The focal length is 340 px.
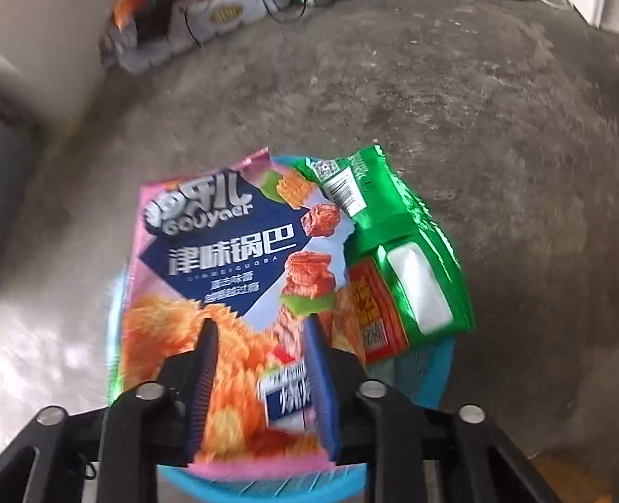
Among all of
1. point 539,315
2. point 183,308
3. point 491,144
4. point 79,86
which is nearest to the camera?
point 183,308

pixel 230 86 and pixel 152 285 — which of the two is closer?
pixel 152 285

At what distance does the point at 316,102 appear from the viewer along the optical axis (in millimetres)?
550

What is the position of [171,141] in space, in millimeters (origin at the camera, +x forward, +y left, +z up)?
(624, 279, 229)

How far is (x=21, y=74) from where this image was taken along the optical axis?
600 mm

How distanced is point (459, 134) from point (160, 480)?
69.0 cm

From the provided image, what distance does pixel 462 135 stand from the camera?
454 millimetres

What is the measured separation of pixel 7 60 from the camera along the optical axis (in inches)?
21.25

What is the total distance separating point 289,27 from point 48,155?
2.761ft

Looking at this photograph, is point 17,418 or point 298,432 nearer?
point 298,432

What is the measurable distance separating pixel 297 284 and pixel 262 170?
3.95 inches

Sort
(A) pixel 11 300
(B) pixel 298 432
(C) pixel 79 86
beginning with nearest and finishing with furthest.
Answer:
1. (B) pixel 298 432
2. (A) pixel 11 300
3. (C) pixel 79 86

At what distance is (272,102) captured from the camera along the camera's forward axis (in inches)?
22.81

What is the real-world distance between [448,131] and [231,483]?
0.51 metres

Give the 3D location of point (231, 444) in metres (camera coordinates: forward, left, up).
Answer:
(0.124, 0.030, -0.083)

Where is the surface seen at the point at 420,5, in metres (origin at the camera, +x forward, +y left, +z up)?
(0.585, -0.279, 0.548)

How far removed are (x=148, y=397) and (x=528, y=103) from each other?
24.46 inches

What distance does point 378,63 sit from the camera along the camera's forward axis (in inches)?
21.51

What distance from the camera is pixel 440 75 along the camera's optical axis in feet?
1.65

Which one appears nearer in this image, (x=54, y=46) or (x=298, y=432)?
(x=298, y=432)

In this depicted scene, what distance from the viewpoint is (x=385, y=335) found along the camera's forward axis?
0.17 meters

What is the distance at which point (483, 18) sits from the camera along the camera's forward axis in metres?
0.53

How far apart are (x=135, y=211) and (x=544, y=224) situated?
0.69 meters
